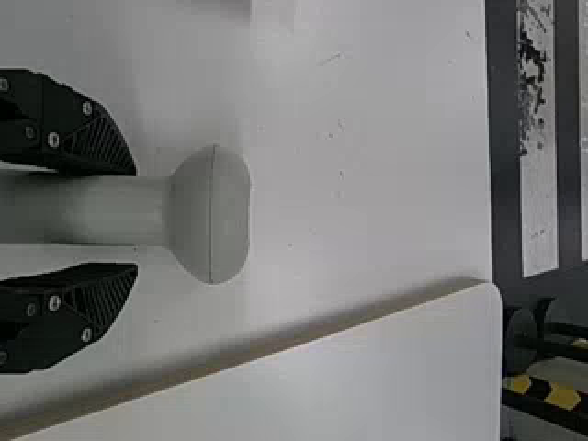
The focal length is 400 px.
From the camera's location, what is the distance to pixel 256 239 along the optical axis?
263mm

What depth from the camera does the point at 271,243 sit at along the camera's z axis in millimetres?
270

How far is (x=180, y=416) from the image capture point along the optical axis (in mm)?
215

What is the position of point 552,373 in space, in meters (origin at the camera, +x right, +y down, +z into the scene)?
(1.233, 0.738, 2.007)

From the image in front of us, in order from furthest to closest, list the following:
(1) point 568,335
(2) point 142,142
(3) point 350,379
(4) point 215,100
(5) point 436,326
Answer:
1. (1) point 568,335
2. (5) point 436,326
3. (3) point 350,379
4. (4) point 215,100
5. (2) point 142,142

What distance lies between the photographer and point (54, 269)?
0.192m

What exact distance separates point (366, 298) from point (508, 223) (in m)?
1.948

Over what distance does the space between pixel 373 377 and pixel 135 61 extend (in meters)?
0.272

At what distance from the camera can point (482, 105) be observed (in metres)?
0.427

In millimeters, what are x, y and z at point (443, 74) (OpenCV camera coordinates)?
(140, -138, 385)

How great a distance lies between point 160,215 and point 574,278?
292.5cm

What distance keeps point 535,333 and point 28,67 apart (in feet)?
7.963

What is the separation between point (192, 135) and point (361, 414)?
0.234 m

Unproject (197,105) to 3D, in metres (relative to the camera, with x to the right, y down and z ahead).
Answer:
(-0.059, -0.070, 0.237)

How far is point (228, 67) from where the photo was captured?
250 mm

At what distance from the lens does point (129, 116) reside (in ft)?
0.697

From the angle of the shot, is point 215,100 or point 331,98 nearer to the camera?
point 215,100

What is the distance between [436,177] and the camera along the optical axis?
0.381 metres

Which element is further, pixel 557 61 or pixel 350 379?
pixel 557 61

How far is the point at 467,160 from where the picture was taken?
1.348 ft

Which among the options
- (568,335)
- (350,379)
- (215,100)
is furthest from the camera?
(568,335)

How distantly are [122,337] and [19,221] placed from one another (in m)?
0.086
